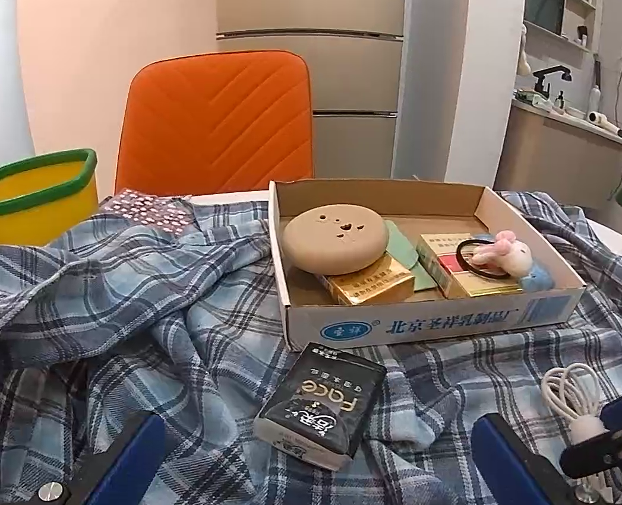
In this image, the depth of the spot at (x=572, y=246) is roughly 12.4 inches.
The camera sees the spot at (x=350, y=317) at a depth of 8.3 inches.
Of the spot at (x=248, y=159) and the spot at (x=381, y=335), the one with the larger depth is the spot at (x=248, y=159).
The straight-line distance between the spot at (x=557, y=92) and the spot at (x=409, y=326) is 78.3 inches.
Going straight from the spot at (x=464, y=361) to the spot at (x=248, y=159) covers 19.7 inches.
In the comparison between the spot at (x=557, y=92) and the spot at (x=409, y=326), the closer to the camera is the spot at (x=409, y=326).
The depth of the spot at (x=464, y=361) is 8.4 inches.
